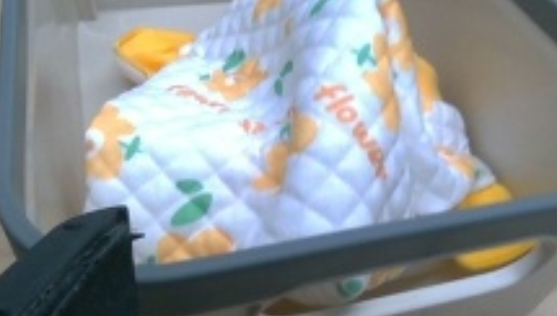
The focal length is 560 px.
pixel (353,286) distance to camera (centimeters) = 14.8
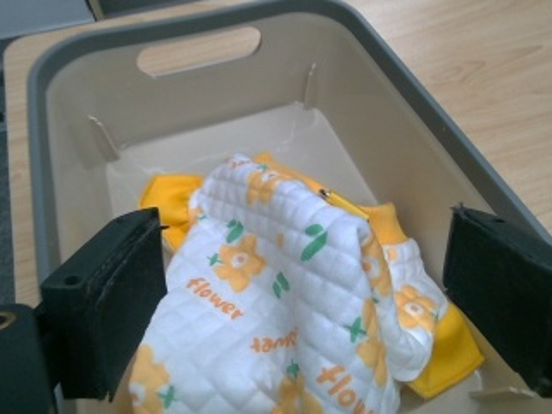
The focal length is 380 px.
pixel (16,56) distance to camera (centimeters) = 33.3
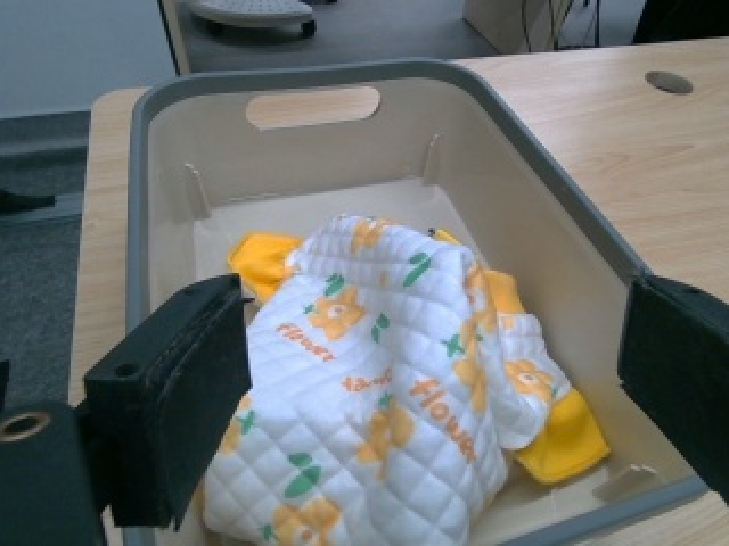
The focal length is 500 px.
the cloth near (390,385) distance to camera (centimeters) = 16.6
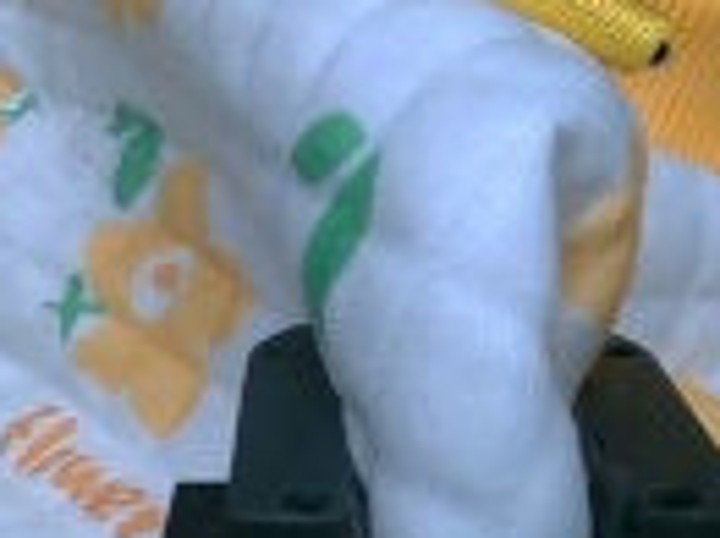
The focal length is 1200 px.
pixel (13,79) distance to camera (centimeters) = 16.6
